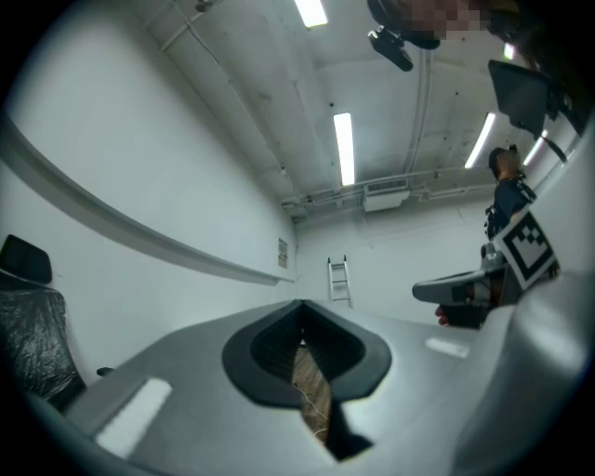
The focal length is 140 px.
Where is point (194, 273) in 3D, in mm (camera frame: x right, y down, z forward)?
(-851, 325, 994)

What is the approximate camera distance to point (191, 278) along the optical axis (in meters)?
0.95

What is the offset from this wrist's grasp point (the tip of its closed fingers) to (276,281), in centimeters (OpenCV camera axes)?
(-36.0, 73.4, 218.2)

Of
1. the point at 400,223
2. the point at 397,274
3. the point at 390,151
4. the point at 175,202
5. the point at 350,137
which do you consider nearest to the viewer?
the point at 175,202

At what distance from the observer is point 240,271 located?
1.54 meters

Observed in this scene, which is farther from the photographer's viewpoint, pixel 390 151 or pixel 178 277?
pixel 390 151

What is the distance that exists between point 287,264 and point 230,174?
1.76 metres

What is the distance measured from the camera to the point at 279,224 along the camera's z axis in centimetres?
246.1

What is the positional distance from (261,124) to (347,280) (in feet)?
8.58

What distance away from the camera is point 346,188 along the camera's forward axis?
8.559 ft

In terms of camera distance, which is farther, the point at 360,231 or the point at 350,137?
the point at 360,231

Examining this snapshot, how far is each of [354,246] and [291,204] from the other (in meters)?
1.49

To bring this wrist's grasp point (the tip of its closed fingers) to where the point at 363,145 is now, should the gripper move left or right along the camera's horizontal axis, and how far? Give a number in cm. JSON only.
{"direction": "right", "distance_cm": 100.2}

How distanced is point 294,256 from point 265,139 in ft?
7.06

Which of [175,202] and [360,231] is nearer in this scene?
[175,202]

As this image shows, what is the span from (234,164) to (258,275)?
1.47 metres

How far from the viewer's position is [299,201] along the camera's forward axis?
2.64 meters

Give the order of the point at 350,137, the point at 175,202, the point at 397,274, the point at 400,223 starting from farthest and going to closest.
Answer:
the point at 400,223 → the point at 397,274 → the point at 350,137 → the point at 175,202

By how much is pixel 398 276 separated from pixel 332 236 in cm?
149.3

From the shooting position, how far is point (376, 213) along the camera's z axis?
9.067ft

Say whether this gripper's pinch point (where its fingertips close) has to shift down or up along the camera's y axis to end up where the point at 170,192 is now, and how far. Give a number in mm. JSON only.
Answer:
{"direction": "up", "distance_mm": 337}

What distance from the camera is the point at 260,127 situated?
132.6 cm

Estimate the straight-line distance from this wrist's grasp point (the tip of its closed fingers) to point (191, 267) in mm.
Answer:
1246

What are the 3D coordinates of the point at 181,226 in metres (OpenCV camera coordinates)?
(-0.799, -0.058, 0.811)

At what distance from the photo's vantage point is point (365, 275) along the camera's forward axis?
236.6cm

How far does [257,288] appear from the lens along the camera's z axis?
1785 millimetres

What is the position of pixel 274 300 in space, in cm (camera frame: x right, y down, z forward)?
(-36.5, 106.6, 212.3)
